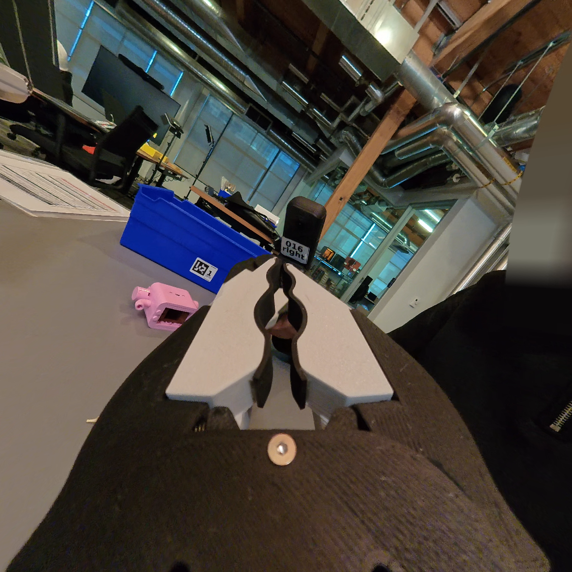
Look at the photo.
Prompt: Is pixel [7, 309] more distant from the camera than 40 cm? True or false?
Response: False.

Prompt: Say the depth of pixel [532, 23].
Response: 202.0 cm.

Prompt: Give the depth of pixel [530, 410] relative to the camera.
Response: 24.2 cm.

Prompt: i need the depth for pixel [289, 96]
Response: 417.7 cm.

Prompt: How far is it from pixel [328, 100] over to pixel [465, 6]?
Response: 197.1 cm.

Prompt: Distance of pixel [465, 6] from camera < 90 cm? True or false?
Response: False.

